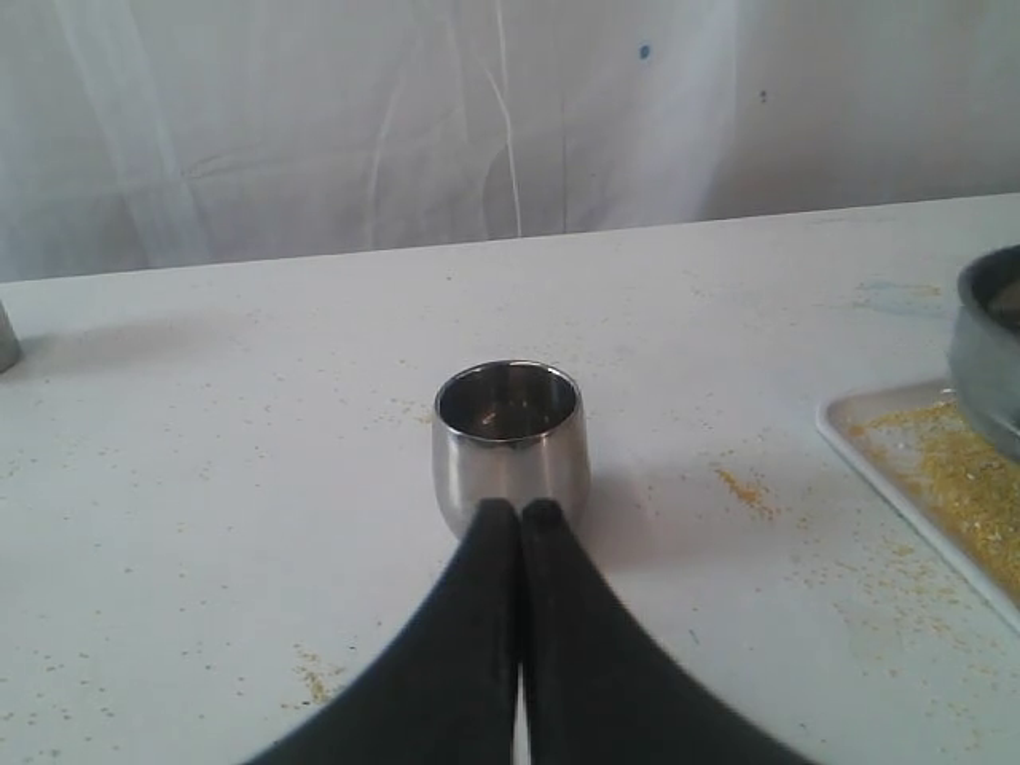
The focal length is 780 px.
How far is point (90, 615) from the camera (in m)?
0.351
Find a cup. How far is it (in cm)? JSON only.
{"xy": [507, 418], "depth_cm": 38.6}
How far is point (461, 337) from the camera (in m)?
0.566
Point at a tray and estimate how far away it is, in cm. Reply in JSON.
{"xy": [863, 426], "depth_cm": 44.2}
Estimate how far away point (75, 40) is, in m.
0.688
